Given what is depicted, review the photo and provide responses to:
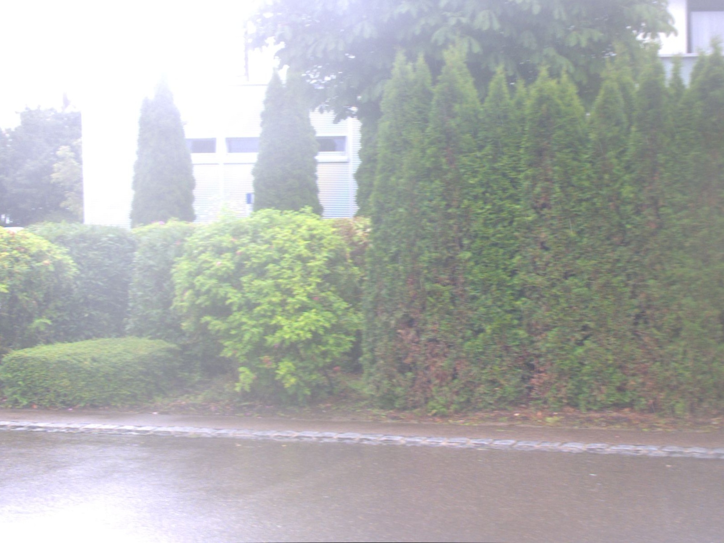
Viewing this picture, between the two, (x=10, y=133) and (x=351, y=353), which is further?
(x=10, y=133)

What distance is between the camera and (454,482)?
12.8 m

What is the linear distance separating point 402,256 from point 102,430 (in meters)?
2.87

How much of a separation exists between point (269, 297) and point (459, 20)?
4.93 metres

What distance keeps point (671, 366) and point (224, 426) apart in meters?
3.67

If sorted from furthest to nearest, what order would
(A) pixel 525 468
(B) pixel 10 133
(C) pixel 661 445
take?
(B) pixel 10 133
(A) pixel 525 468
(C) pixel 661 445

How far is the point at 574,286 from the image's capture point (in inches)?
492

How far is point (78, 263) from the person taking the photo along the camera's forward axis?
15.6 metres

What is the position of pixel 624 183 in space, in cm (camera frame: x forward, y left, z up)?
(1228, -208, 70)

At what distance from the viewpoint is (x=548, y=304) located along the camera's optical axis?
1256 cm

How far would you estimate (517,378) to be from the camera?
12.7 m

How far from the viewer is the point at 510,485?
12645 millimetres

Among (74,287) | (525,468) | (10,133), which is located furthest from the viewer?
(10,133)

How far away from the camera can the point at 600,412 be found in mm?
12473

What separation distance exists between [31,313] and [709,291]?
696cm

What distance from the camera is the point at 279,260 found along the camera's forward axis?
1342 cm

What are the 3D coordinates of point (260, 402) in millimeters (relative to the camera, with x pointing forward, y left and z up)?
(13969, 912, -1166)

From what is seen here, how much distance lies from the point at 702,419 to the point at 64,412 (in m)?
5.69

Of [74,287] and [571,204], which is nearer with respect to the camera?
[571,204]

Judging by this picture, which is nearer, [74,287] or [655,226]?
[655,226]

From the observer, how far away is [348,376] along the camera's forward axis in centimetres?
1533

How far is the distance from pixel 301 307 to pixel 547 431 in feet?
7.77

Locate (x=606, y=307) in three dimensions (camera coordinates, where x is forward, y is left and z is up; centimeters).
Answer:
(1235, -195, -28)
